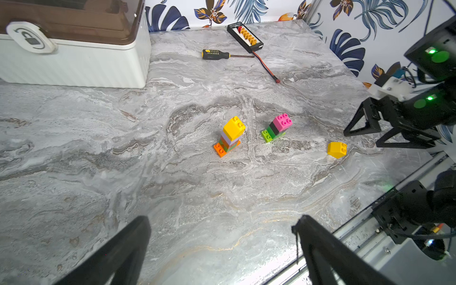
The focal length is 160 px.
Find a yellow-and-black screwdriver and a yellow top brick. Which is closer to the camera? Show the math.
Yellow-and-black screwdriver: pixel (212, 54), depth: about 51.6 cm
Yellow top brick: pixel (235, 128), depth: about 32.0 cm
Comparison: 32.0 < 51.6
Answer: yellow top brick
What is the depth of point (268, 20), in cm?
72.6
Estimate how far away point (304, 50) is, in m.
0.645
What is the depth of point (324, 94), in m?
0.545
